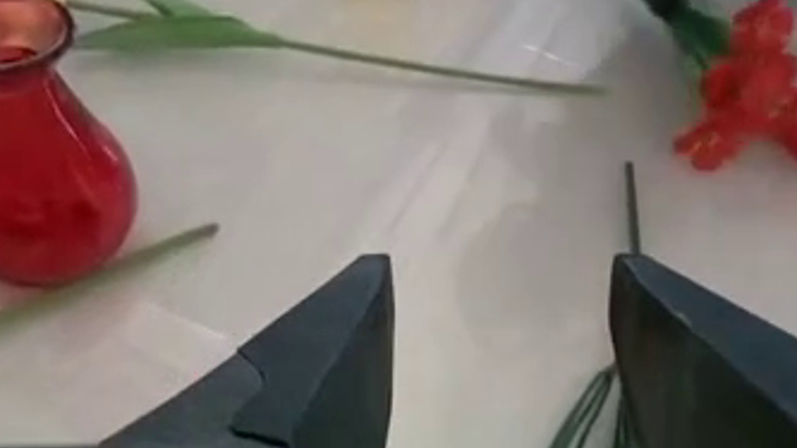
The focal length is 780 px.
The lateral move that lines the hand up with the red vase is 14.9 centimetres left.
